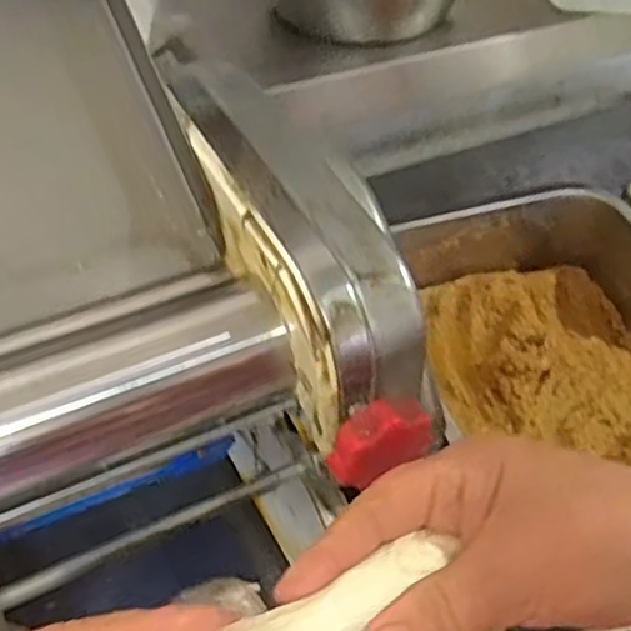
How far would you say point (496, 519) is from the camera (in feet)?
0.793

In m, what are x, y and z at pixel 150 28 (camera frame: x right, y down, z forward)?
(-0.109, -0.192, 0.564)

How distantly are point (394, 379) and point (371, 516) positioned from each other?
107 millimetres

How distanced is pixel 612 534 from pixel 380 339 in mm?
130

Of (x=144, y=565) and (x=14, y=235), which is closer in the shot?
(x=14, y=235)

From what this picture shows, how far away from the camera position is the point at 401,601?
24.4cm

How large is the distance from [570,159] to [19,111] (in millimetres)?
760

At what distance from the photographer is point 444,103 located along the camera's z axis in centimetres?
101.8

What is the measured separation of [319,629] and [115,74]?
0.307m

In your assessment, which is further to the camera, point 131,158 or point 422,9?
point 422,9

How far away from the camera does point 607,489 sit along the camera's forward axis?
0.775 ft

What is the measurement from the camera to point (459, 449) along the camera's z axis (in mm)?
261

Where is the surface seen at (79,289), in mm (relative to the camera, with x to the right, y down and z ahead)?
(-113, -11, 396)

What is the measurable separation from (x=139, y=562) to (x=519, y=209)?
44.5 cm

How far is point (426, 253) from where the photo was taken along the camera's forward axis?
70.4 cm

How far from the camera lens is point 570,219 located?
738 millimetres

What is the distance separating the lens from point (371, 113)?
3.336 ft

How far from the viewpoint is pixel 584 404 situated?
605 mm

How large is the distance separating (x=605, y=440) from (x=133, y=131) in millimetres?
401

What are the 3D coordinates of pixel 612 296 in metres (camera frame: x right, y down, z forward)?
(0.279, -0.016, 0.721)

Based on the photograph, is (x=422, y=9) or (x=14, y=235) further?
(x=422, y=9)
